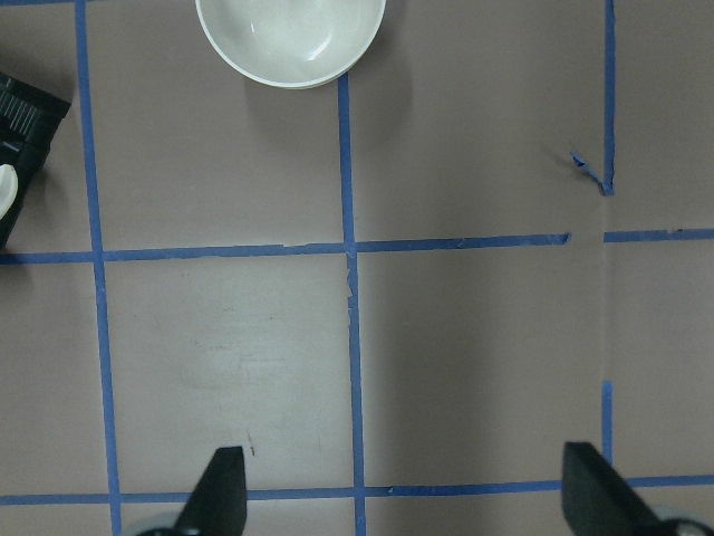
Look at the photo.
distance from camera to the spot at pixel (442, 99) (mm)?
474 millimetres
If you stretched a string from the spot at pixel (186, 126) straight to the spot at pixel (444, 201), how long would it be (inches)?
9.8 inches
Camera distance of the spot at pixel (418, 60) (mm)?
471 millimetres
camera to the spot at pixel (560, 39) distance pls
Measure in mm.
469 millimetres
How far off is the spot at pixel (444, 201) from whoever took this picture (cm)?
48.0 centimetres
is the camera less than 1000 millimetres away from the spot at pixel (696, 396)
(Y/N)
Y
